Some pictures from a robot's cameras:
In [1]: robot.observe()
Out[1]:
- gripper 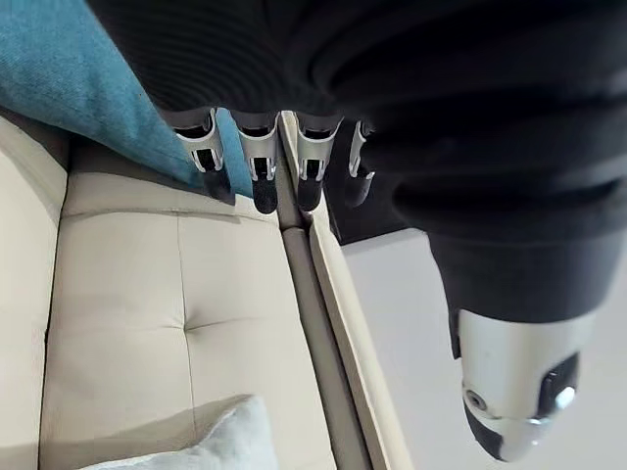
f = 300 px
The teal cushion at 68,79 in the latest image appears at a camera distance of 36.4 centimeters.
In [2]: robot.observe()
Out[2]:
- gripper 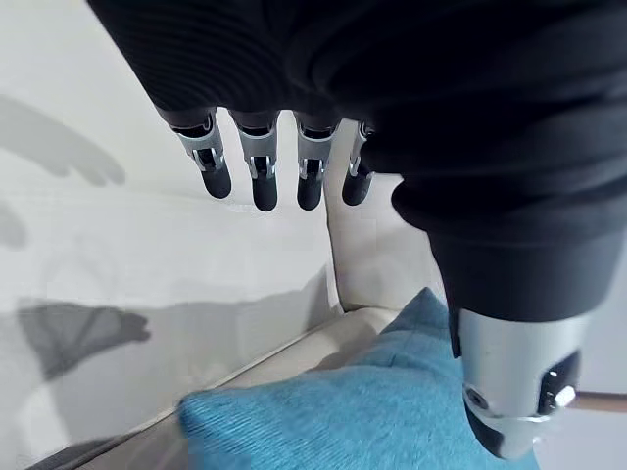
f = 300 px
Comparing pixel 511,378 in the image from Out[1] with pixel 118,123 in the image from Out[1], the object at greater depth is pixel 118,123 in the image from Out[1].
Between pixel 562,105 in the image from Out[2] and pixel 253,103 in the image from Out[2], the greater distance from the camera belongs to pixel 253,103 in the image from Out[2].
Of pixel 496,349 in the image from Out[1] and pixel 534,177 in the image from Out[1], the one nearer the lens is pixel 534,177 in the image from Out[1].
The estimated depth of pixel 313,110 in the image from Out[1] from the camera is 8.1 centimeters.
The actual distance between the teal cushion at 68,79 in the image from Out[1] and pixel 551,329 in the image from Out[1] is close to 51.8 centimeters.
